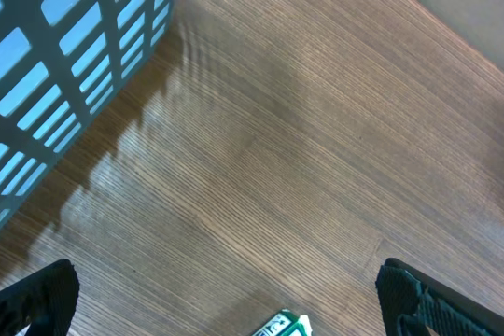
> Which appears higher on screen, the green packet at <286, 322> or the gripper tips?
the gripper tips
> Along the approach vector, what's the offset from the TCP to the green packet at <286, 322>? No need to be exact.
9 centimetres
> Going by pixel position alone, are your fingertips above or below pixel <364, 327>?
above
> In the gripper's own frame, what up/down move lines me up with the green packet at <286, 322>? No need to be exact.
15 centimetres down
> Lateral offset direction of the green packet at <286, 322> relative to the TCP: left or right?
right
